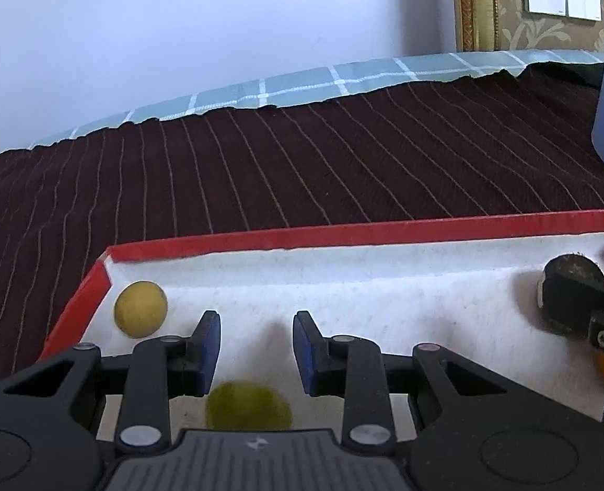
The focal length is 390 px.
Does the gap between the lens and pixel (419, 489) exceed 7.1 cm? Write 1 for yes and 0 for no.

0

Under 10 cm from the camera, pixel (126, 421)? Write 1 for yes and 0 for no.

1

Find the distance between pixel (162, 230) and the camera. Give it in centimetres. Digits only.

26.9

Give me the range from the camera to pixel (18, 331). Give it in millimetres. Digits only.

209

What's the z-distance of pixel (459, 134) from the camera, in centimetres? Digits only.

30.8

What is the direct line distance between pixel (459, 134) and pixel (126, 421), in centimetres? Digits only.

32.4

